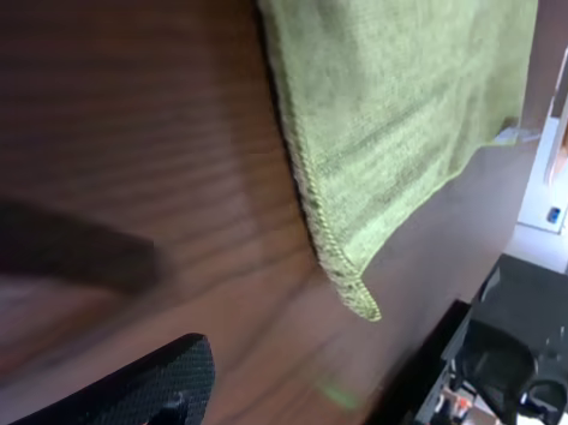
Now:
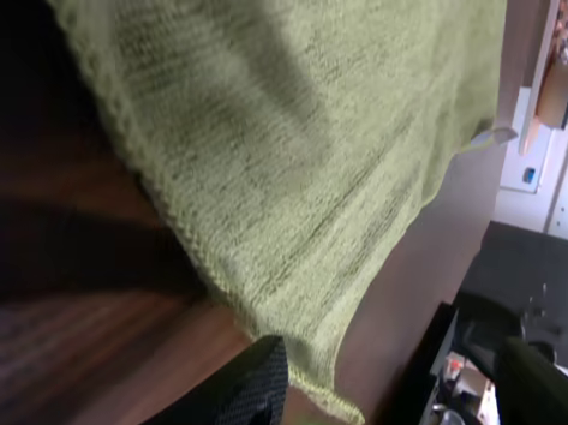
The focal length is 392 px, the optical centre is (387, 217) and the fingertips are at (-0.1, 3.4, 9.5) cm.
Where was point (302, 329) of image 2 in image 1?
[340, 229]
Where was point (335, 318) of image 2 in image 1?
[367, 237]
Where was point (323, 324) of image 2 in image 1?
[357, 235]
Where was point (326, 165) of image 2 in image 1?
[377, 88]
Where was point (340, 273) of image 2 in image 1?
[375, 197]
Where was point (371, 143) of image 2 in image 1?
[412, 90]
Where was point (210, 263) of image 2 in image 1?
[293, 117]
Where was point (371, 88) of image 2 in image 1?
[419, 39]
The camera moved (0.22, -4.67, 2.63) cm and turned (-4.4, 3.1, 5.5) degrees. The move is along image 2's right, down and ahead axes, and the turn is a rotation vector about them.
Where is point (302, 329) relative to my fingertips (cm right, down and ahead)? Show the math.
Same point in image 1: (340, 229)
Lens distortion: small
With the camera's turn undone = (340, 229) rotated by (4.4, -3.1, -5.5) degrees = (318, 204)
Parallax in y = 204 - 329 = -125 px
Pixels from centre = 204 - 217 = -13 px
Depth = (focal length * move down - pixels from centre * move ahead) / parallax = (392 * (-4.67) - (-13) * 2.63) / (-125) = (-1830.64 - (-34.19)) / (-125) = -1796.45 / (-125) = 14.4 cm
Right of the camera = (x - centre x) * depth / focal length = (302 - 387) * 14.4 / 392 = -3.1 cm
Down from the camera = (y - centre y) * depth / focal length = (329 - 217) * 14.4 / 392 = 4.1 cm
From the fingertips = (right, down, depth) - fingertips = (-3.1, 4.1, 14.4) - (-0.1, 3.4, 9.5) = (-3.0, 0.7, 4.9) cm
Between the fingers? no
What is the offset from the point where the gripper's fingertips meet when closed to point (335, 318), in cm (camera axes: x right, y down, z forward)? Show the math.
Same point in image 1: (367, 237)
Lens distortion: small
With the camera's turn undone = (367, 237) rotated by (4.4, -3.1, -5.5) degrees = (346, 210)
Parallax in y = 210 - 318 = -108 px
Pixels from centre = 210 - 217 = -7 px
Depth = (focal length * move down - pixels from centre * move ahead) / parallax = (392 * (-4.67) - (-7) * 2.63) / (-108) = (-1830.64 - (-18.41)) / (-108) = -1812.23 / (-108) = 16.8 cm
Right of the camera = (x - centre x) * depth / focal length = (335 - 387) * 16.8 / 392 = -2.2 cm
Down from the camera = (y - centre y) * depth / focal length = (318 - 217) * 16.8 / 392 = 4.3 cm
From the fingertips = (right, down, depth) - fingertips = (-2.2, 4.3, 16.8) - (-0.1, 3.4, 9.5) = (-2.1, 0.9, 7.3) cm
Between the fingers? no
